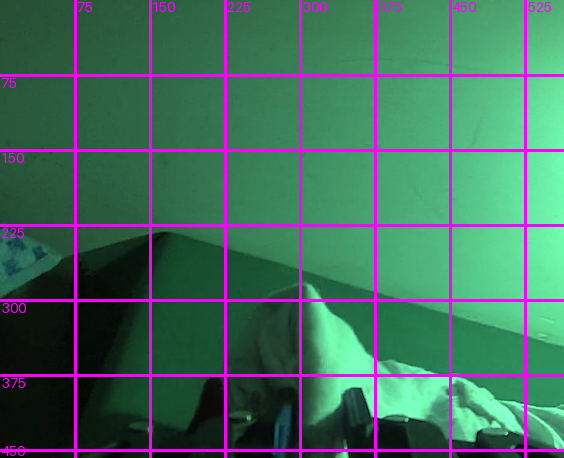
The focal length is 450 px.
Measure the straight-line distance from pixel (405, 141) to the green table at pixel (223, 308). 277mm
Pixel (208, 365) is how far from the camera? 383mm
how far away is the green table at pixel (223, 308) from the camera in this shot 459mm
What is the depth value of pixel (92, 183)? 514mm
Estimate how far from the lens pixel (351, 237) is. 559mm
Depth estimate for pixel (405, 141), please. 506mm
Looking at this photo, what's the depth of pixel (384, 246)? 565mm
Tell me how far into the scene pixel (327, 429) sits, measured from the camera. 115mm
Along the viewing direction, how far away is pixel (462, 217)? 550mm
